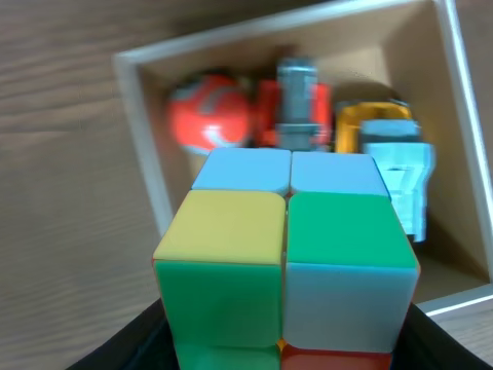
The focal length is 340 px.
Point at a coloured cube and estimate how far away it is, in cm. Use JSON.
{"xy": [239, 169], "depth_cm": 8.9}
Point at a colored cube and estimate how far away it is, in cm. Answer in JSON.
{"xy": [351, 260], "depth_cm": 6.1}
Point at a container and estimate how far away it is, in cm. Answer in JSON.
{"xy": [383, 42], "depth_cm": 27.5}
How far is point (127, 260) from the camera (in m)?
0.287
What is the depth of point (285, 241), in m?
0.068
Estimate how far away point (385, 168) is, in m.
0.214
